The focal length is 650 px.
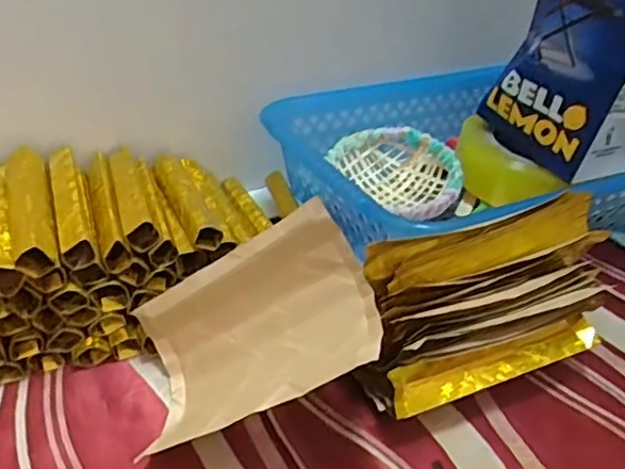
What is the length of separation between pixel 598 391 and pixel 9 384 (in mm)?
381

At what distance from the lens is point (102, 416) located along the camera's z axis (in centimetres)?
40.4

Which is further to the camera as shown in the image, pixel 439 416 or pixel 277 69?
pixel 277 69

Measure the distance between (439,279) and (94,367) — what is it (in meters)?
0.235

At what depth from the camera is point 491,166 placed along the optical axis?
56.5cm

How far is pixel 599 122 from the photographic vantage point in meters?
0.494

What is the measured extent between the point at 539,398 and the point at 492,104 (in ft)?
0.907

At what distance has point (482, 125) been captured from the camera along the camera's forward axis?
58.2 centimetres

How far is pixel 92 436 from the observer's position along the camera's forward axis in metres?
0.392

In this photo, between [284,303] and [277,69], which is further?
[277,69]

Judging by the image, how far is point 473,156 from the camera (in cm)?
57.6

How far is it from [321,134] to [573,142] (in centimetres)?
21.8

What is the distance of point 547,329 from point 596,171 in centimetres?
20.7

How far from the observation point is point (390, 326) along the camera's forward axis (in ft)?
1.219

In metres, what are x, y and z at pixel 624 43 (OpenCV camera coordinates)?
(0.227, -0.139, 0.461)

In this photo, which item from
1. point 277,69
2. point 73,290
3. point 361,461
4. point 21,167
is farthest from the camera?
point 277,69

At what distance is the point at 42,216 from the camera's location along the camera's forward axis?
411 mm

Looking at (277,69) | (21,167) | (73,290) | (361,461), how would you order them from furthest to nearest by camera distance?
(277,69) > (21,167) > (73,290) > (361,461)

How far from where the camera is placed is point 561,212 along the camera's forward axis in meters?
0.420

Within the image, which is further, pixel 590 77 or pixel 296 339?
pixel 590 77

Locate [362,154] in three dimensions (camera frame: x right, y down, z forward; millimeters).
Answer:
(47, -75, 603)

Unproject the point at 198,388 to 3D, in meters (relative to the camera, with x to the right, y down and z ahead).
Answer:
(-0.072, 0.098, 0.414)

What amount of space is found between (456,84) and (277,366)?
373 millimetres
